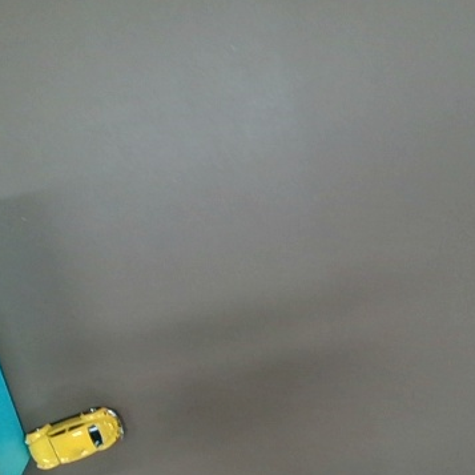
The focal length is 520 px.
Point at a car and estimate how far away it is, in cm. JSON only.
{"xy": [57, 443], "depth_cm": 57.1}
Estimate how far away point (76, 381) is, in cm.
58.8
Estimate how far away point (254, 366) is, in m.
0.590
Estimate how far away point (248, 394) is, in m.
0.597
